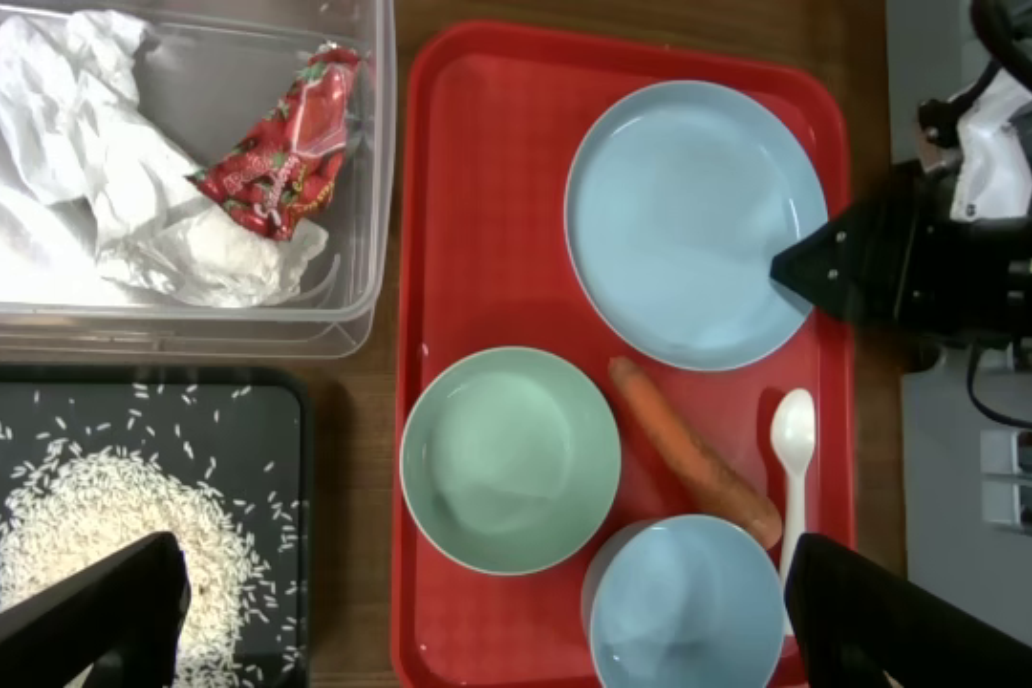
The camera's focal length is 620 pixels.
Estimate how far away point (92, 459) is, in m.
0.325
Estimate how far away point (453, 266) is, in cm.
37.3
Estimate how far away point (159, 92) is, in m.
0.340
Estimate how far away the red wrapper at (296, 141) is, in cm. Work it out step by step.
Physical size ≈ 5.2 cm
Opposite edges: (269, 113), (333, 179)
Size in pixels = √((333 - 269)² + (179 - 113)²) = 92 px
Depth = focal length · physical size / size in pixels = 620 · 5.2 / 92 = 35.0 cm
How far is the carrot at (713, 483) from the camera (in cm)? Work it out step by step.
Physical size ≈ 13.7 cm
Opposite edges: (609, 375), (773, 544)
Size in pixels = √((773 - 609)² + (544 - 375)²) = 235 px
Depth = focal length · physical size / size in pixels = 620 · 13.7 / 235 = 36.1 cm
